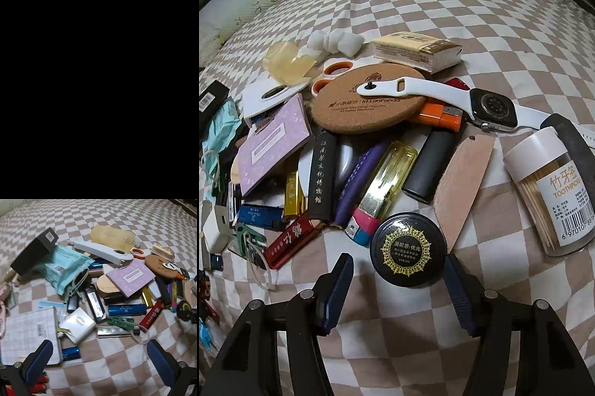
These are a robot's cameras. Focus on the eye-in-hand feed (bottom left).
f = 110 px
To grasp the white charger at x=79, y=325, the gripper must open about 0.05 m.
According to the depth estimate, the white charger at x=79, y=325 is 0.18 m from the camera.
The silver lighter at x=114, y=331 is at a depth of 0.19 m.
